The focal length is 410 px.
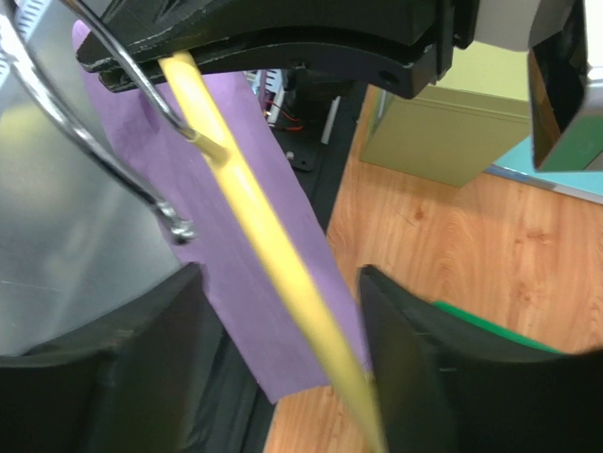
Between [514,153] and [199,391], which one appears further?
[514,153]

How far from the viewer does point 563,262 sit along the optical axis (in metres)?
0.573

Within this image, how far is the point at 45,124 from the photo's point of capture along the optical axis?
1.770ft

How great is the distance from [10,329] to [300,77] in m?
0.451

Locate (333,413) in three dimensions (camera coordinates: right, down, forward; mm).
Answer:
(37, 221, 482)

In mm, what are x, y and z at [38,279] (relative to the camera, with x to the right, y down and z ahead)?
(-326, 66, 482)

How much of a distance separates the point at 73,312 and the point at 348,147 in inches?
16.67

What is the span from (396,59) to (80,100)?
0.570 metres

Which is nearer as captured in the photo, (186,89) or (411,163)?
(186,89)

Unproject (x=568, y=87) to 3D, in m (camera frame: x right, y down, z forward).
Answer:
(0.057, -0.030, 0.090)

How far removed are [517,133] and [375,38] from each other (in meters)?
0.392

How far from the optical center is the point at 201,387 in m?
0.470

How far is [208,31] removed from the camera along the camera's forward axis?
12.2 centimetres

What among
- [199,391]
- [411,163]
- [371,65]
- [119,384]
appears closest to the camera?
[119,384]

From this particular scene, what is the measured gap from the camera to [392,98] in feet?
1.439

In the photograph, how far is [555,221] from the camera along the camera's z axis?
1.934 feet

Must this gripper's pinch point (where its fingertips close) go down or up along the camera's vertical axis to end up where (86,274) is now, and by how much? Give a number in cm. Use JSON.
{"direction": "down", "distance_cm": 4.4}

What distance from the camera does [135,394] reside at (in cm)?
8.3

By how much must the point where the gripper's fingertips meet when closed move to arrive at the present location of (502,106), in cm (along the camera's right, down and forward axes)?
(20.7, -13.5, 26.0)

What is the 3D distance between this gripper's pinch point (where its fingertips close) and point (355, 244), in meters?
0.404

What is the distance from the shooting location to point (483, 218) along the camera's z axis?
578 millimetres

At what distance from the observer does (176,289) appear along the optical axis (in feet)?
0.381

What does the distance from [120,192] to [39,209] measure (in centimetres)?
10.5

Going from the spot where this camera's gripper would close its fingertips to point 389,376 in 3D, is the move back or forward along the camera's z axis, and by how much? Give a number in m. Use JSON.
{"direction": "back", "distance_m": 0.042}

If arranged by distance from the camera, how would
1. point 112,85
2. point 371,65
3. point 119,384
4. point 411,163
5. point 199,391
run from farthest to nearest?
point 411,163 > point 199,391 > point 112,85 > point 371,65 > point 119,384

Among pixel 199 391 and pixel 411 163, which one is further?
pixel 411 163

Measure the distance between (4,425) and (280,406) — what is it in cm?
46.8
